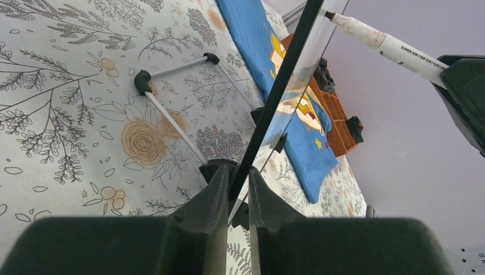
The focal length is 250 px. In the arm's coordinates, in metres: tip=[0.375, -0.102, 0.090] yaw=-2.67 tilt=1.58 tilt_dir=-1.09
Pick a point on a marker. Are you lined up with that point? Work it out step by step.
Marker: at (393, 48)
Going straight down, the gripper lands at: (159, 208)
Gap right in the picture ≈ 0.008 m
Gap up in the picture ≈ 0.038 m
Picture right, in the arm's axes = (cos(yaw), sin(yaw)) = (cos(-2.67), sin(-2.67)) = (-0.891, -0.454)
Picture up, in the arm's axes = (-sin(yaw), cos(yaw)) = (0.454, -0.891)
Move = gap right × picture right + gap up × picture up = 0.008 × (-0.891, -0.454) + 0.038 × (0.454, -0.891) = (0.010, -0.037) m
Goal = tip + move = (0.375, -0.102) + (0.010, -0.037) = (0.385, -0.139) m
Distance to move = √(0.010² + (-0.037)²) = 0.038 m
Lined up (within 0.02 m)? 0.038 ≥ 0.02, so no
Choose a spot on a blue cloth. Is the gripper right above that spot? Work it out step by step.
Blue cloth: at (309, 150)
Going straight down, the gripper lands at: (159, 208)
Gap right in the picture ≈ 0.283 m
Gap up in the picture ≈ 0.220 m
Picture right, in the arm's axes = (cos(yaw), sin(yaw)) = (cos(-2.67), sin(-2.67)) = (-0.891, -0.454)
Picture up, in the arm's axes = (-sin(yaw), cos(yaw)) = (0.454, -0.891)
Move = gap right × picture right + gap up × picture up = 0.283 × (-0.891, -0.454) + 0.220 × (0.454, -0.891) = (-0.152, -0.325) m
Goal = tip + move = (0.375, -0.102) + (-0.152, -0.325) = (0.223, -0.427) m
Distance to move = √((-0.152)² + (-0.325)²) = 0.359 m
Lined up (within 0.02 m)? 0.359 ≥ 0.02, so no
